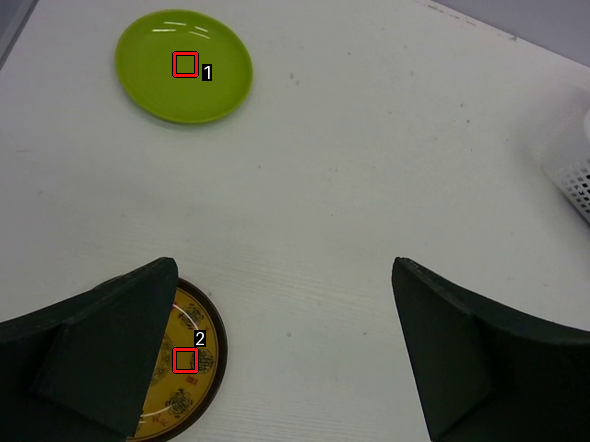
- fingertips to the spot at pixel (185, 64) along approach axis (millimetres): 325
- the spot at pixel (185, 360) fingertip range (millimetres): 236
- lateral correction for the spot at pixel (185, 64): left
